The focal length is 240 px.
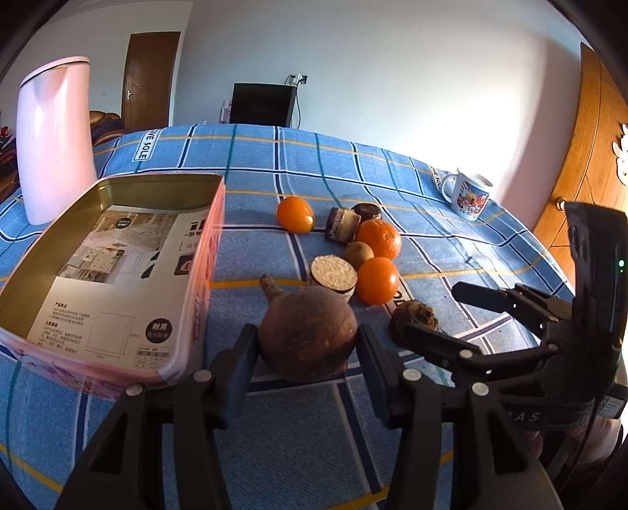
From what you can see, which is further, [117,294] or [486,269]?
[486,269]

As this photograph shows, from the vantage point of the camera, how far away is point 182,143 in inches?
12.80

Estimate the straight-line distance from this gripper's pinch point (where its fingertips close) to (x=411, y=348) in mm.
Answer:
67

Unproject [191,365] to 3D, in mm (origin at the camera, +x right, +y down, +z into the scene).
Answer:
(-52, 43, 92)

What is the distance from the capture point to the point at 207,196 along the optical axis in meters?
0.223

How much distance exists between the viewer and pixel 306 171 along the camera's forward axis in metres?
0.375

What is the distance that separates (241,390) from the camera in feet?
0.265

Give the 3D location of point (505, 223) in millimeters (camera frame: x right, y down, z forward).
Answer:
(458, -104, 406)

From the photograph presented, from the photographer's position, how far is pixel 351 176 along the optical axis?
1.327 feet

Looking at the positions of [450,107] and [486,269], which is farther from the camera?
[450,107]

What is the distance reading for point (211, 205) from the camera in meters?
0.158

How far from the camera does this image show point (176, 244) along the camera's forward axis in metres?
0.188

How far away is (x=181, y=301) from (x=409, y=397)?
0.477ft

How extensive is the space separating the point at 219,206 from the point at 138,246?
3.35 inches

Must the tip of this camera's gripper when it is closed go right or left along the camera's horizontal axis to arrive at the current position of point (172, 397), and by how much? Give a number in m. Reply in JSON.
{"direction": "left", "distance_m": 0.047}

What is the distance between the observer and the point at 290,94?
128.2 centimetres

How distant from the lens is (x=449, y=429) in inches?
4.39

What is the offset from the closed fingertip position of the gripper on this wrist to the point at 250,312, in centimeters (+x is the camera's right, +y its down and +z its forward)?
(-3.8, -0.5, 2.5)

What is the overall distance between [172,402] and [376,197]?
0.384 meters

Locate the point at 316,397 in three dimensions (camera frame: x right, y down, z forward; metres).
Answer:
(0.005, 0.071, 0.119)

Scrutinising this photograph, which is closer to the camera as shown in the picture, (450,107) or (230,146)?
(230,146)

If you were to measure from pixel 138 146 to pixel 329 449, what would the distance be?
1.563 ft

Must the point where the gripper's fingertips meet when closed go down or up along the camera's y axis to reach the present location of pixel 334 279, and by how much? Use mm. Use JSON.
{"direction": "up", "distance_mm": 27}

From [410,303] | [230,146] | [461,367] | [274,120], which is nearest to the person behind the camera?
[461,367]

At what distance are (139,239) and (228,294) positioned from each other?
0.112m

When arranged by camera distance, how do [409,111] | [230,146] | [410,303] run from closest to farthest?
[410,303]
[230,146]
[409,111]

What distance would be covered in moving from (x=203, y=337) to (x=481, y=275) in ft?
1.050
